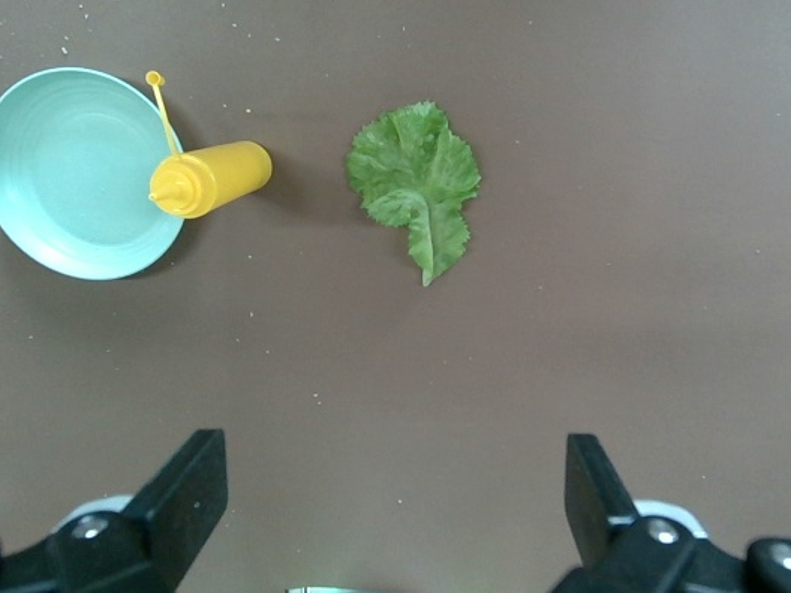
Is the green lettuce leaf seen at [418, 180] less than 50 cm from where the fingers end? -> yes
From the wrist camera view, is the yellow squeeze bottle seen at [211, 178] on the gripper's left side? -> yes
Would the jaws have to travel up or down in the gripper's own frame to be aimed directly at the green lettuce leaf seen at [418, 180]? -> up
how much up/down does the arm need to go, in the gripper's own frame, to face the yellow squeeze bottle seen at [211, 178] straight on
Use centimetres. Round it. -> 7 cm up
